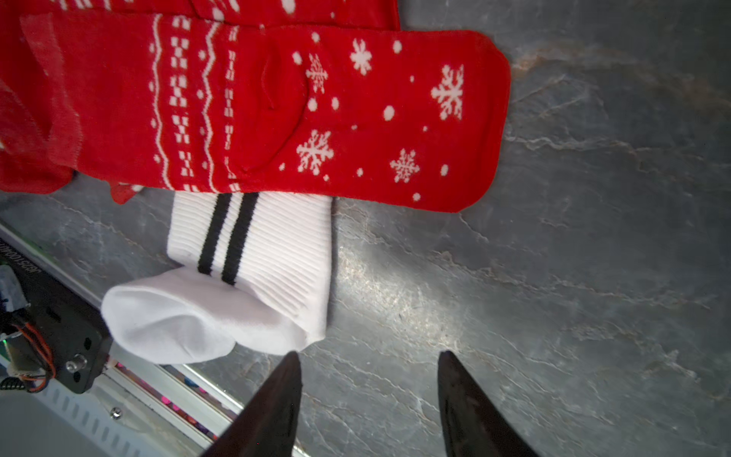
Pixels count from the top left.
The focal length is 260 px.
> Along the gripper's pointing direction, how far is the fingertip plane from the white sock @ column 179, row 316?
Roughly 57mm.
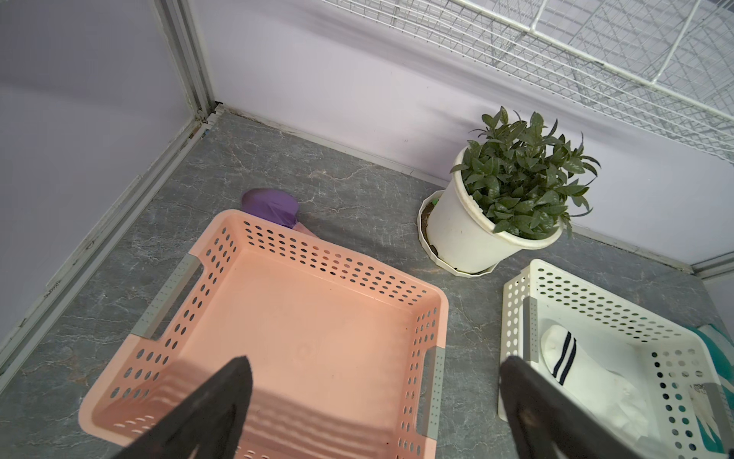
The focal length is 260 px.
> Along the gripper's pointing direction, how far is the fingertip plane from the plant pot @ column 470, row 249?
Roughly 261mm.
